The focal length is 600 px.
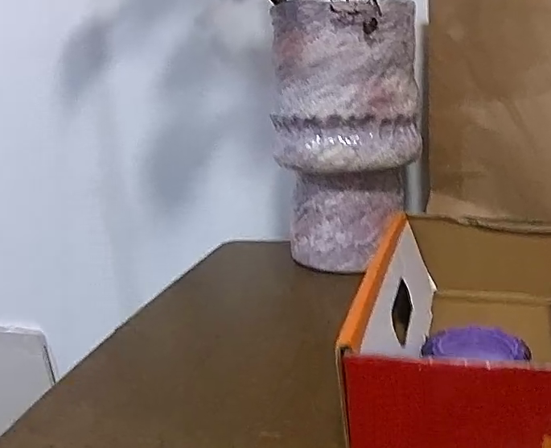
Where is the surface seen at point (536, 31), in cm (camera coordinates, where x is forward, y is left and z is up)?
(47.5, -21.7, 17.7)

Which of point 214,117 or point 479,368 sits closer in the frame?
point 479,368

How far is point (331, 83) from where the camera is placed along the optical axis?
0.480 metres

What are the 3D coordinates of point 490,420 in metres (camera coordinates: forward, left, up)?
(0.234, -0.090, -0.083)

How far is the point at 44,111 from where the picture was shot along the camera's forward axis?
75.2 cm

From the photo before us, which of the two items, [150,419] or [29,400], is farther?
[29,400]

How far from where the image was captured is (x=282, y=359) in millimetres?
396

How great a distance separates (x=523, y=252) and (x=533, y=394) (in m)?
0.230

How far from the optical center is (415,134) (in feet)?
1.690

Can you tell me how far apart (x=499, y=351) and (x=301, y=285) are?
222 millimetres

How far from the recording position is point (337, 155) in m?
0.492

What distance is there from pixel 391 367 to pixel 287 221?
1.433ft

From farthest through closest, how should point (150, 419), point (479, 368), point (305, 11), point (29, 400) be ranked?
1. point (29, 400)
2. point (305, 11)
3. point (150, 419)
4. point (479, 368)

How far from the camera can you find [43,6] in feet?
2.339

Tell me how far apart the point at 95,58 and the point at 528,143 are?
0.511 metres

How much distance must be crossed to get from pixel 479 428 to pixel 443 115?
359mm

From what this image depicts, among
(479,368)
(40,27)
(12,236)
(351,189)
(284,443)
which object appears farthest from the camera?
(12,236)

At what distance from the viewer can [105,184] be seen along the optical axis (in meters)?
0.746

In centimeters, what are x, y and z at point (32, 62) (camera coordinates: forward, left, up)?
(74.0, 33.0, 22.1)

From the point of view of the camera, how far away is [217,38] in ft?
2.113

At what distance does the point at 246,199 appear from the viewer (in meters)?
0.682

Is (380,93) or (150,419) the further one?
(380,93)

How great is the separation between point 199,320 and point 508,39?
0.355 meters
